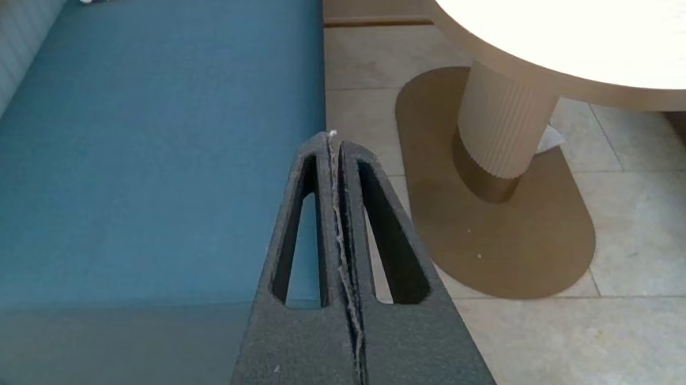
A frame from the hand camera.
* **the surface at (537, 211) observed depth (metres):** 1.23
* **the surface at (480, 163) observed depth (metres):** 1.19
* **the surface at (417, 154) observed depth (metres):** 1.33
